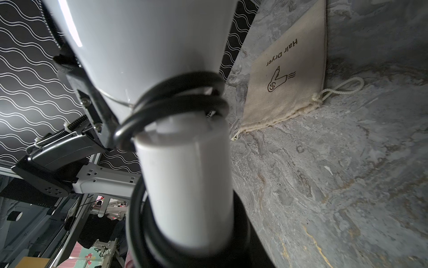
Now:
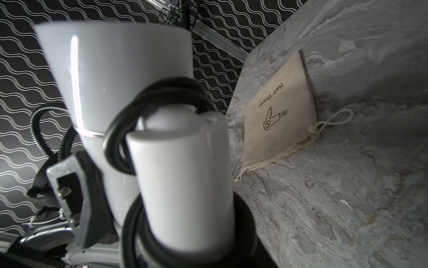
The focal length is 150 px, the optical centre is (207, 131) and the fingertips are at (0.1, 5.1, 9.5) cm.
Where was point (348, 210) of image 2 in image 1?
[328, 175]
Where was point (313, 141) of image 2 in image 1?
[314, 109]
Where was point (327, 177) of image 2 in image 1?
[318, 145]
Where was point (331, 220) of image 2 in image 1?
[311, 182]
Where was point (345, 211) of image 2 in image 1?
[326, 176]
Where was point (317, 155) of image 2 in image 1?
[314, 123]
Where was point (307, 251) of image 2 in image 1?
[284, 203]
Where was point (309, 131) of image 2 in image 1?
[312, 99]
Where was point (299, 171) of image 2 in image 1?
[293, 136]
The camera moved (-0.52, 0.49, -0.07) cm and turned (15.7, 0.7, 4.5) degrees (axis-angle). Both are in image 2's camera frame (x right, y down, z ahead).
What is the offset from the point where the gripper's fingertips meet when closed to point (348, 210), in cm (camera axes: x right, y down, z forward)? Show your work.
In image 1: (328, 175)
Lens distortion: small
Corrected for the turn = (328, 175) rotated by (-15.7, -0.7, -4.5) degrees = (344, 213)
Shift in x = 344 - 348 = -4 px, too small to triangulate
Depth ~ 18.1 cm
Right of the camera ~ 17.2 cm
Down from the camera ~ 9.0 cm
From the fingertips = (right, down, depth) - fingertips = (17.2, 9.0, 18.1) - (0.1, 5.1, 9.5) = (17.1, 3.9, 8.6) cm
If I closed now, would that point be between the fingertips? no
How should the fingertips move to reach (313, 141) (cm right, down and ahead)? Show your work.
In image 1: (314, 109)
Lens distortion: small
Corrected for the turn = (314, 109) rotated by (-15.7, -0.7, -4.5) degrees = (310, 142)
Shift in x = 310 - 313 = -3 px, too small to triangulate
Depth ~ 25.1 cm
Right of the camera ~ 17.9 cm
Down from the camera ~ 1.6 cm
From the fingertips = (right, down, depth) - fingertips = (17.9, 1.6, 25.1) - (0.1, 5.1, 9.5) = (17.8, -3.5, 15.6) cm
If I closed now, would that point be between the fingertips? no
